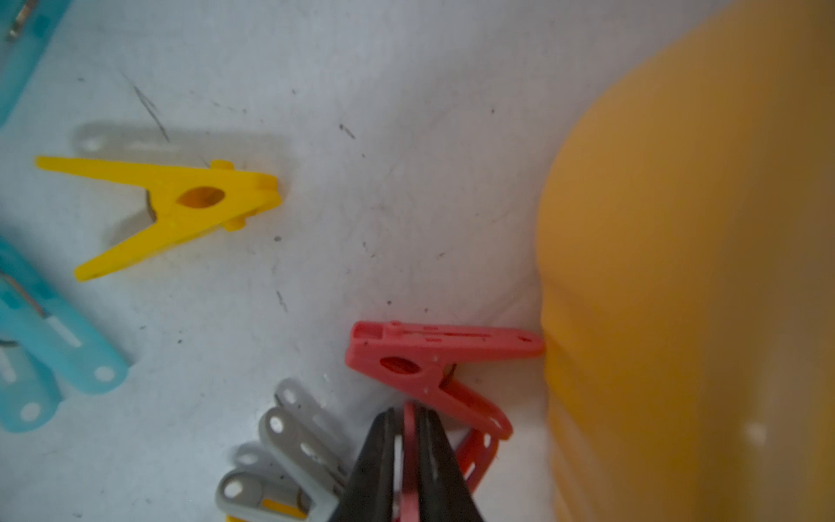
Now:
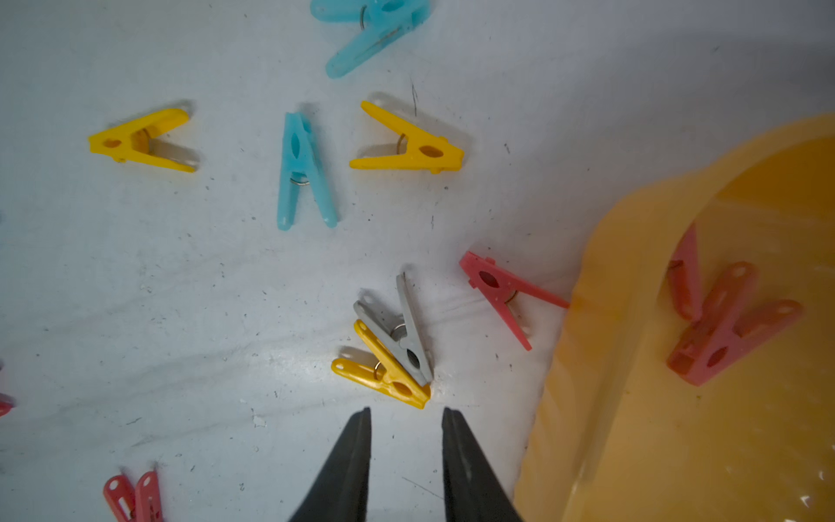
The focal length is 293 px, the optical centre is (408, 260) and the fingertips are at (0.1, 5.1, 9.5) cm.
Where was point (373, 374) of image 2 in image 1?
out of view
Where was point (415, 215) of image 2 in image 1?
[250, 302]
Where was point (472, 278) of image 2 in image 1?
[374, 374]
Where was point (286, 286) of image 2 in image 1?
[107, 492]
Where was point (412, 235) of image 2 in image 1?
[260, 335]
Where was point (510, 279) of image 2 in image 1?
[435, 350]
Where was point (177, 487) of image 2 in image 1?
out of view
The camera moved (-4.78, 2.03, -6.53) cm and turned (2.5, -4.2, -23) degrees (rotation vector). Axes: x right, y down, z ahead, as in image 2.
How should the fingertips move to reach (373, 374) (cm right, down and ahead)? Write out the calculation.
Match in image 1: out of view, so can't triangulate
Estimated depth ≈ 16.7 cm
Right of the camera ≈ -2.0 cm
Down from the camera ≈ 6.1 cm
From the fingertips = (right, down, depth) − fingertips = (-2.0, 6.1, 16.7) − (0.1, 5.1, 9.5) = (-2.1, 1.0, 7.2) cm
If I closed now, would that point be between the fingertips? no
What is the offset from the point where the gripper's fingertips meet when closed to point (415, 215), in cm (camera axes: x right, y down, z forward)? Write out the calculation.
Match in image 1: (250, 302)
Lens distortion: small
Without the rotation = (250, 302) rotated by (-2.5, 4.2, 23) degrees = (270, 254)
Disparity in x = 270 − 415 = -145 px
Pixels from centre = 270 − 408 = -138 px
Depth = (focal length × move right − pixels from centre × move ahead) / disparity = (293 × (-4.78) − (-138) × (-6.53)) / (-145) = (-1400.54 − 901.14) / (-145) = -2301.68 / (-145) = 15.9 cm
Right of the camera = (x − centre x) × depth / focal length = (415 − 408) × 15.9 / 293 = 0.4 cm
Down from the camera = (y − centre y) × depth / focal length = (215 − 260) × 15.9 / 293 = -2.4 cm
From the fingertips = (right, down, depth) − fingertips = (0.4, -2.4, 15.9) − (0.1, 5.1, 9.5) = (0.3, -7.5, 6.4) cm
If I closed now, would that point be between the fingertips? no
